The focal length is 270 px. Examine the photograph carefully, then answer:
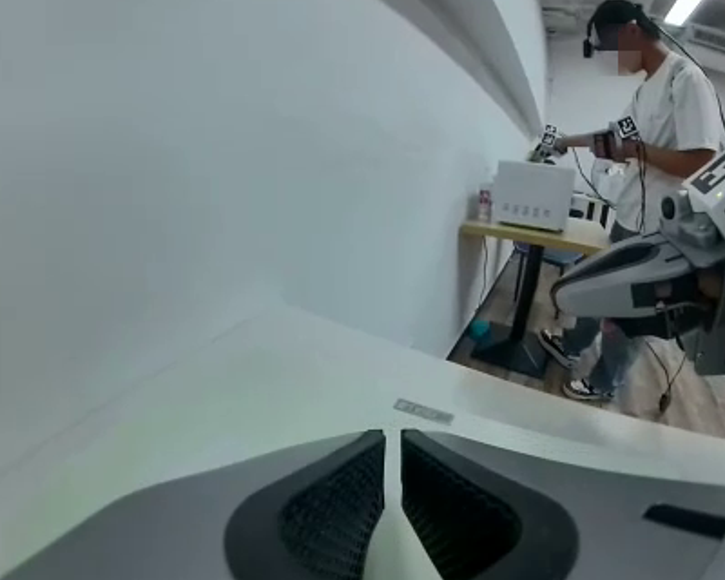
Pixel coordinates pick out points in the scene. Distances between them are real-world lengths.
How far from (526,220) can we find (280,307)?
1019mm

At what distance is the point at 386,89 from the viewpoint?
1.691 feet

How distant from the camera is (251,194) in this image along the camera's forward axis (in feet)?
1.162

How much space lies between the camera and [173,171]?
0.882 ft

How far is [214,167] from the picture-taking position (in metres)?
0.305

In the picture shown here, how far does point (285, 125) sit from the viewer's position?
36.5cm

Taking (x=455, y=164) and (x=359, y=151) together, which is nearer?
(x=359, y=151)

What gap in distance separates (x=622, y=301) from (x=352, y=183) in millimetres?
468

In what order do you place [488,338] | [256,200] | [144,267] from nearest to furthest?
[144,267]
[256,200]
[488,338]

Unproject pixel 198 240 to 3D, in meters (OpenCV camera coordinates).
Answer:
(-0.201, -0.060, 0.313)

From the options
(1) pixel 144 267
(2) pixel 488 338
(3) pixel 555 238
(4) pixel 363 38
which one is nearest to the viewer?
(1) pixel 144 267

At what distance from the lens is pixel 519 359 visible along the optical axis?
1515 millimetres

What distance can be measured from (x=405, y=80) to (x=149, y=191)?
594 millimetres

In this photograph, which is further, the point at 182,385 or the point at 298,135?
the point at 298,135

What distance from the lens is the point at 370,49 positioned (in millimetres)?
446

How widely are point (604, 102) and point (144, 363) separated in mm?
5165

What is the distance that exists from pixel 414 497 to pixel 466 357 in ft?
5.441

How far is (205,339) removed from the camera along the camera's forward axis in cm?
34.3

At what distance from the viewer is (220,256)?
1.112ft

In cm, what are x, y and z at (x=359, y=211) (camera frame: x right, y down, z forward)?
(-0.7, -15.9, 54.1)

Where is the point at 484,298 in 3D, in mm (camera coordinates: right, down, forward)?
(1076, 72, 2263)

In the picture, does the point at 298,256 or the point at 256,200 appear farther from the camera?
the point at 298,256

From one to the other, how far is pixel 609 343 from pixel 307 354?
124.5 centimetres
